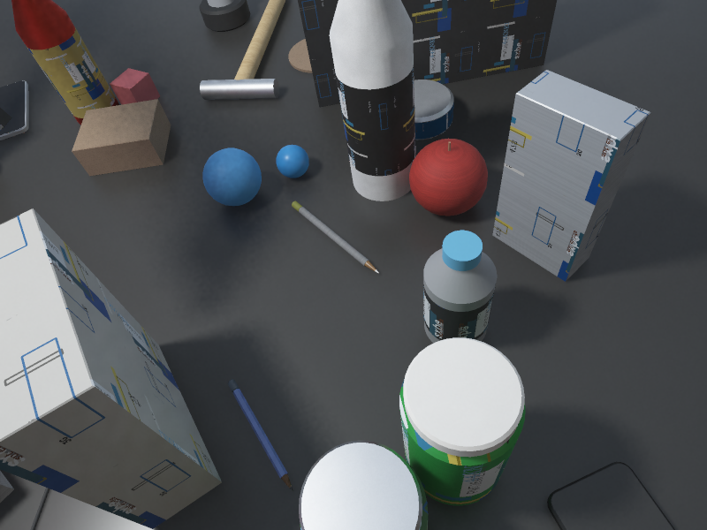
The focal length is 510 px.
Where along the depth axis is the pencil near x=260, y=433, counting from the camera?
approx. 436 millimeters
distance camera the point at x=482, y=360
approx. 311 millimeters
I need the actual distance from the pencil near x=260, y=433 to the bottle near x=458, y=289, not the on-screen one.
approx. 209 millimeters
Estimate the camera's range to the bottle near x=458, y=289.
approx. 396 millimeters
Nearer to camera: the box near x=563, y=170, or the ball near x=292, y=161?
the box
